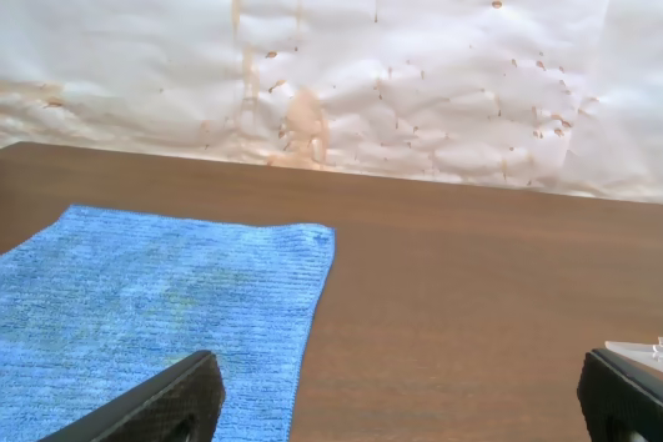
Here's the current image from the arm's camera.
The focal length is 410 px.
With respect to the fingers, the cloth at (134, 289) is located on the left.
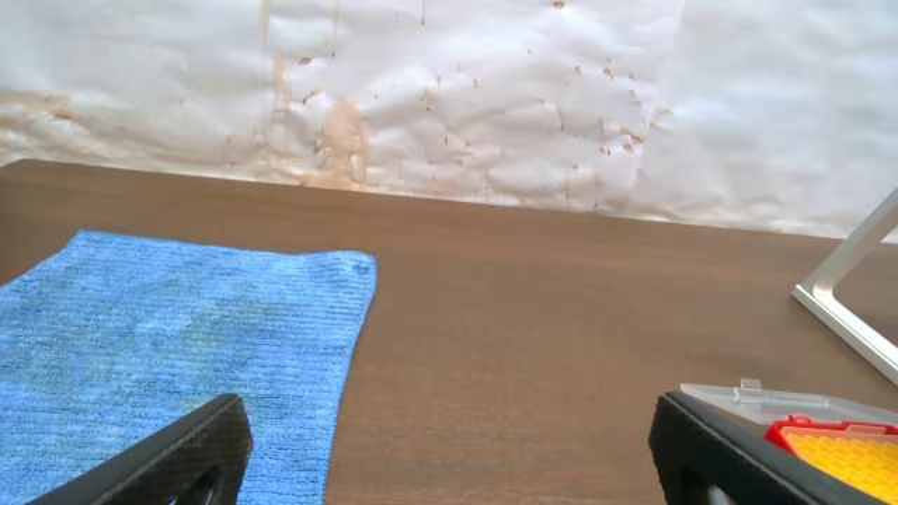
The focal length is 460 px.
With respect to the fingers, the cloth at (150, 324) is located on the left.
